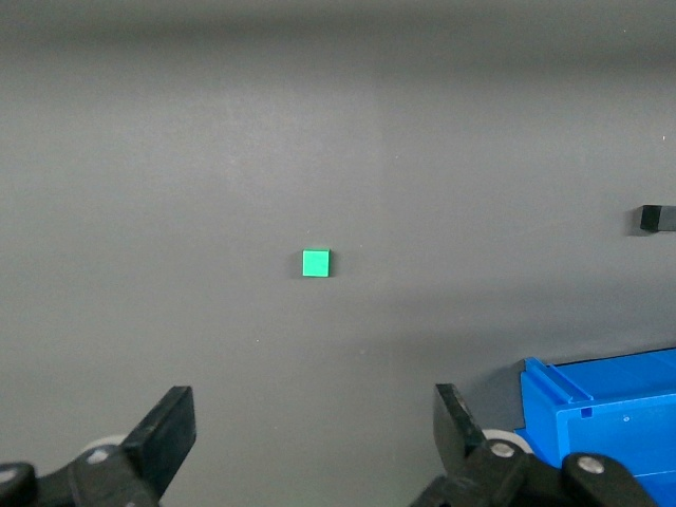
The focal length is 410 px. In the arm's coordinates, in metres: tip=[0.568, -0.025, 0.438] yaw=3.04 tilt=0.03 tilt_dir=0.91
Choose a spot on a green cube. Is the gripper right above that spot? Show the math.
Green cube: at (315, 264)
Going straight down, the gripper lands at: (339, 266)
Offset right in the picture ≈ -0.033 m
Offset up in the picture ≈ 0.007 m
Picture right, in the arm's axes = (cos(yaw), sin(yaw)) = (cos(3.04), sin(3.04)) = (-0.995, 0.101)
Picture up, in the arm's axes = (-sin(yaw), cos(yaw)) = (-0.101, -0.995)
Move = offset right × picture right + offset up × picture up = -0.033 × (-0.995, 0.101) + 0.007 × (-0.101, -0.995) = (0.032, -0.010) m
Goal = tip + move = (0.568, -0.025) + (0.032, -0.010) = (0.600, -0.035) m
Length of the move = √(0.032² + (-0.010)²) = 0.034 m
Lined up (within 0.02 m)? 0.034 ≥ 0.02, so no
